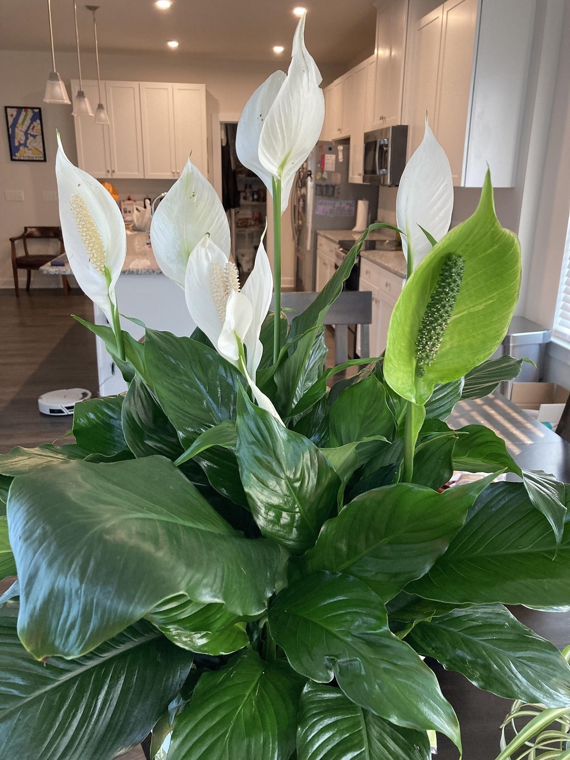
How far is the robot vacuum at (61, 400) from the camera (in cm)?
335.9
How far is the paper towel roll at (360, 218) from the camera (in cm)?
539.1
